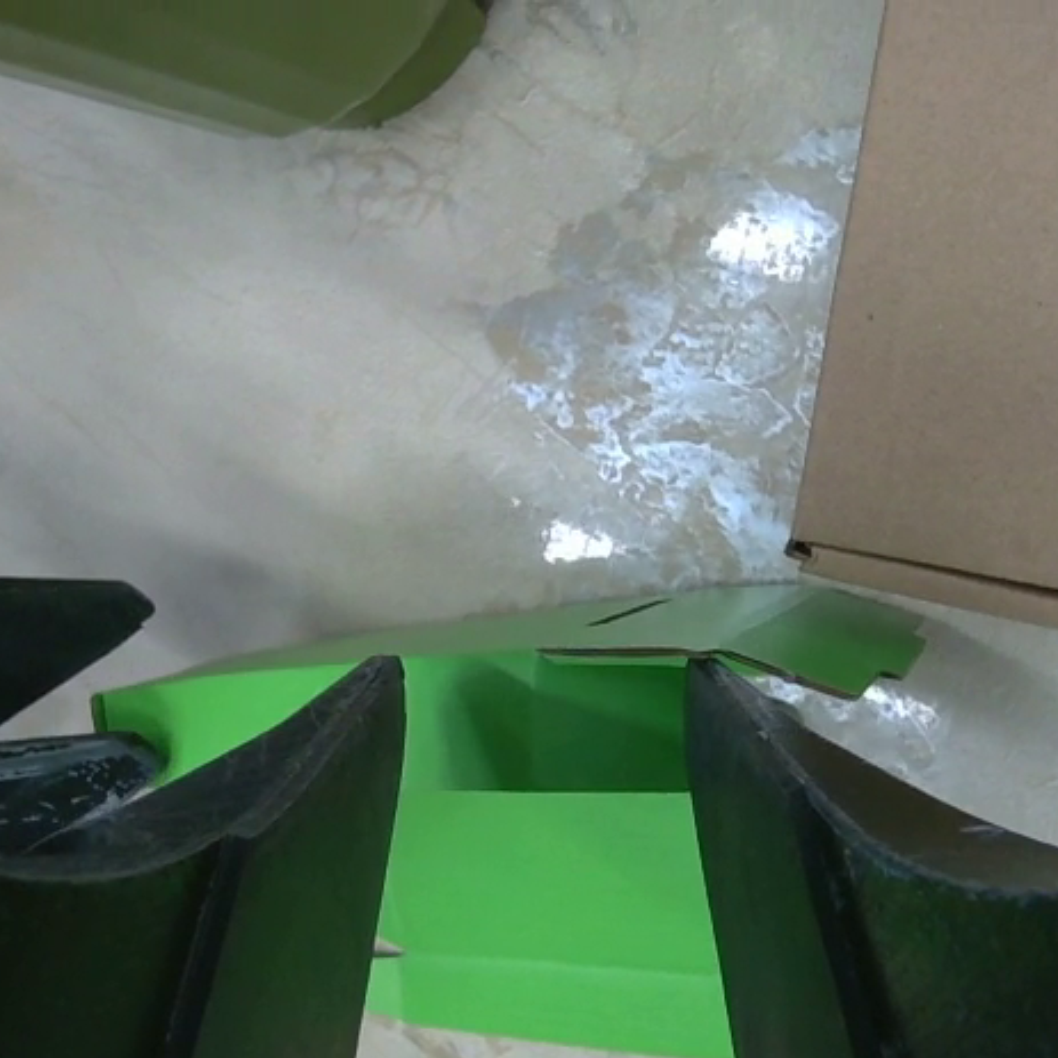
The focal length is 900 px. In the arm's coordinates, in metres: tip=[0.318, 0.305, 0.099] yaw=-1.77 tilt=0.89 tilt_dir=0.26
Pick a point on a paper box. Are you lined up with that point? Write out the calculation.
Paper box: at (542, 901)
Spot straight below the gripper: (545, 668)
Gap right in the image: about -0.049 m
Gap up in the image: about -0.091 m
Image right, in the arm's axes = (cos(yaw), sin(yaw)) = (cos(-1.77), sin(-1.77)) = (-0.198, -0.980)
Image up, in the arm's axes = (-sin(yaw), cos(yaw)) = (0.980, -0.198)
Move = gap right * image right + gap up * image up = -0.049 * (-0.198, -0.980) + (-0.091) * (0.980, -0.198) = (-0.079, 0.066) m
Goal = tip + move = (0.318, 0.305) + (-0.079, 0.066) = (0.239, 0.371) m
Length of the move = sqrt((-0.079)^2 + 0.066^2) = 0.103 m
Lined up (within 0.02 m)? 0.103 >= 0.02, so no
